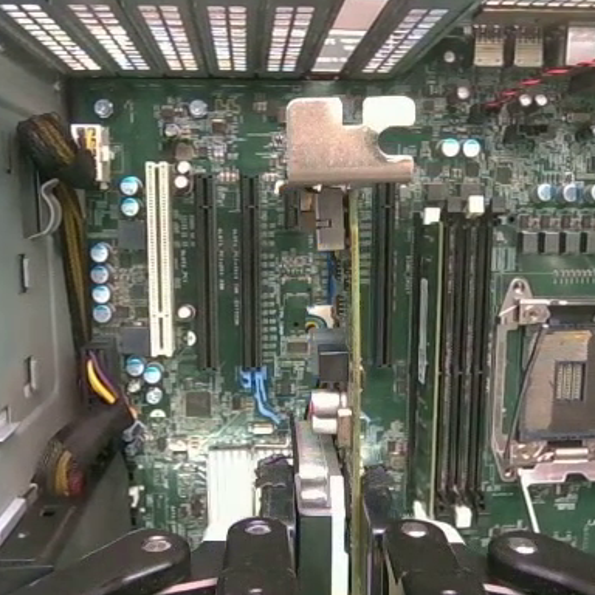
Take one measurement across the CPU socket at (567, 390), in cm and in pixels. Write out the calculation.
Real span: about 8.0 cm
Opposite edges: (565, 461), (570, 298)
Span in pixels = sqrt((570 - 565)^2 + (461 - 298)^2) = 163 px
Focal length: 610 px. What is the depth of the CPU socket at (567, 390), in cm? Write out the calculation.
Distance from the camera = focal length * real span / span in pixels = 610 * 8.0 / 163 = 29.9 cm
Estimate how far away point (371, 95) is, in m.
0.28
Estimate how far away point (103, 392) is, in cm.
25.0
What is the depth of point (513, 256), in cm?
29.2
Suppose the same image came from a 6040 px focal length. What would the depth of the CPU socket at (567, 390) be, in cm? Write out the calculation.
Distance from the camera = focal length * real span / span in pixels = 6040 * 8.0 / 163 = 296.4 cm
